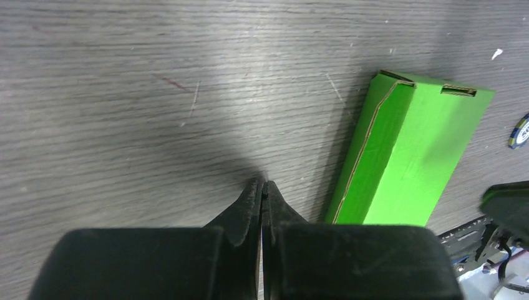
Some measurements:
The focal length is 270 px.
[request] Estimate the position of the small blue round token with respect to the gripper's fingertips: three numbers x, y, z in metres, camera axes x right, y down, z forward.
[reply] 0.253, -0.032, 0.114
